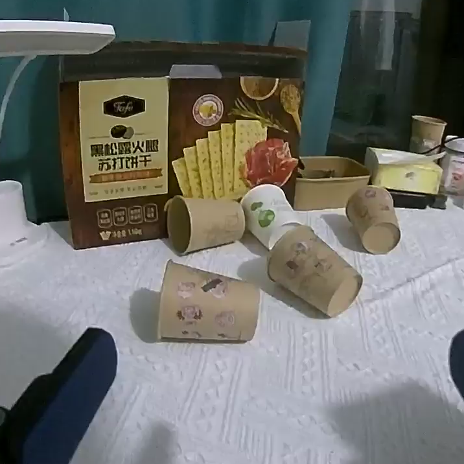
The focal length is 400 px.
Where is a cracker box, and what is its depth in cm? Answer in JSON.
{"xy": [183, 144], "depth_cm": 48.9}
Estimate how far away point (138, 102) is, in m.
0.44
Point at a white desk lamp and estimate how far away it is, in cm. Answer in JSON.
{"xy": [1, 221], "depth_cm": 42.4}
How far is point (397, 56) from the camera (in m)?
1.38
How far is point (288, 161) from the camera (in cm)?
57.8
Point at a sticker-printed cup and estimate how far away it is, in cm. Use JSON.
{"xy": [208, 312], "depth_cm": 32.4}
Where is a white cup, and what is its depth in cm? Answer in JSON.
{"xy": [267, 215], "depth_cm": 50.6}
